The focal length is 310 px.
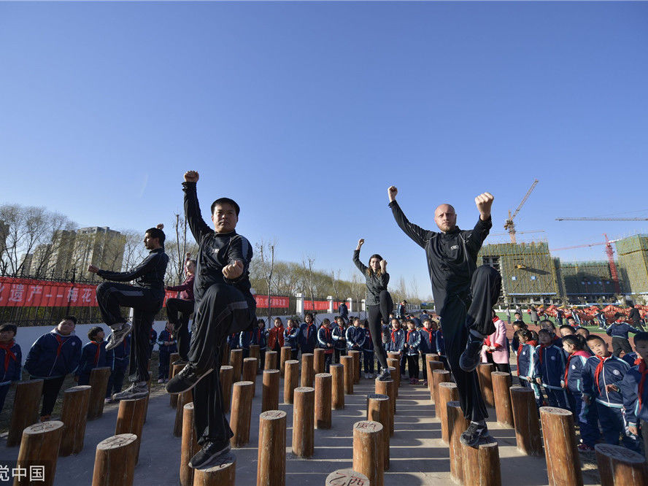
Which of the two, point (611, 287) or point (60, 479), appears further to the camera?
point (611, 287)

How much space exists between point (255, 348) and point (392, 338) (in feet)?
14.4

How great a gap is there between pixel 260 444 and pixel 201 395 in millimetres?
699

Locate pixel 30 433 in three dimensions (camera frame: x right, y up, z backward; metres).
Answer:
(-2.49, -1.62, -2.48)

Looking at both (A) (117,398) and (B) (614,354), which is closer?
(A) (117,398)

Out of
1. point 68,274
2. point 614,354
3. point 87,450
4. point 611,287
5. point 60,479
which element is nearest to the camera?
point 60,479

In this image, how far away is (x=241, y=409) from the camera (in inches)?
152

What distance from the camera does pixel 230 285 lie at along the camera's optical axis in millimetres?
2441

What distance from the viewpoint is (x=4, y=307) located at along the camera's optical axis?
9.46 metres

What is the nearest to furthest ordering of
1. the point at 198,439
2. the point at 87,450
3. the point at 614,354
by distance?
the point at 198,439 < the point at 87,450 < the point at 614,354

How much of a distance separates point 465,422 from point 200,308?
268 centimetres

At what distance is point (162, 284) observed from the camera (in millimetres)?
4172

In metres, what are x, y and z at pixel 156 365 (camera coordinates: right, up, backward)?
(-6.09, -4.45, -10.82)

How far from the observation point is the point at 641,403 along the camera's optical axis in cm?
341

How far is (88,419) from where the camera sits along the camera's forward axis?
15.2 ft

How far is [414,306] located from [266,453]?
8052cm

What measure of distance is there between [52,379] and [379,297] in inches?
225

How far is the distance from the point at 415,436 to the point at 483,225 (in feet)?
10.2

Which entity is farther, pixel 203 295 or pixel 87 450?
pixel 87 450

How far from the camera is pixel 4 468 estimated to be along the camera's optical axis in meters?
3.04

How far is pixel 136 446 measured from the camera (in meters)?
2.83

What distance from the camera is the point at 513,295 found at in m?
66.5

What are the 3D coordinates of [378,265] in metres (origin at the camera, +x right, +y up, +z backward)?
(1.03, -0.44, -5.94)
